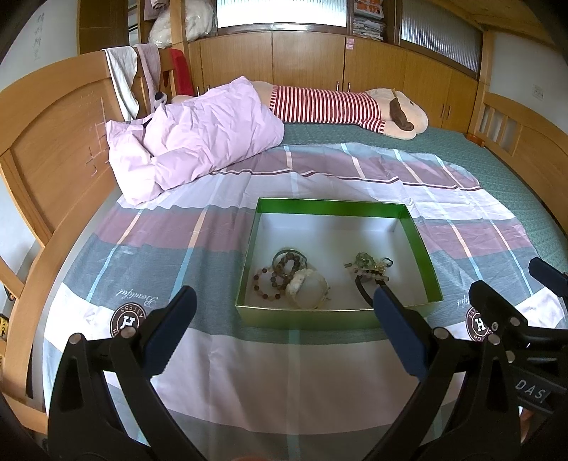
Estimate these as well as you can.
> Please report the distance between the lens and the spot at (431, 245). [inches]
14.4
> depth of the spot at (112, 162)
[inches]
17.4
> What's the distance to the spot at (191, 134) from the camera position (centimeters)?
52.3
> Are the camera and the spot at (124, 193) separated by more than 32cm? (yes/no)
Yes.
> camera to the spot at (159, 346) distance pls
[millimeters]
61
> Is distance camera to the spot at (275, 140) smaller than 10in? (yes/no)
No.
